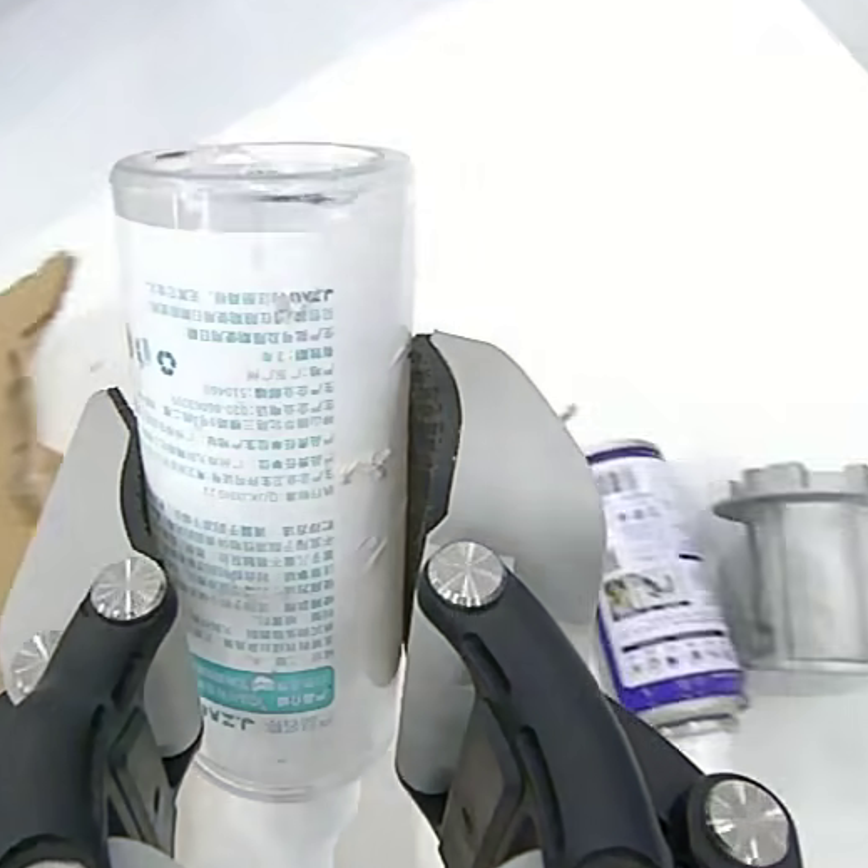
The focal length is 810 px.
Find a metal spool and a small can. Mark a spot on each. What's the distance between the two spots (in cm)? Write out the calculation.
Metal spool: pixel (815, 571), depth ≈ 25.1 cm
Small can: pixel (659, 591), depth ≈ 26.1 cm
Gap in the image plane ≈ 4.8 cm
Depth gap = 26.1 − 25.1 = 1.0 cm
Distance = √(gap in the image plane² + depth gap²) = √(4.8² + 1.0²) = 4.9 cm
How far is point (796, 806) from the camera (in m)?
0.25
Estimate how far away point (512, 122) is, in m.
0.45
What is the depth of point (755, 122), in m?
0.37
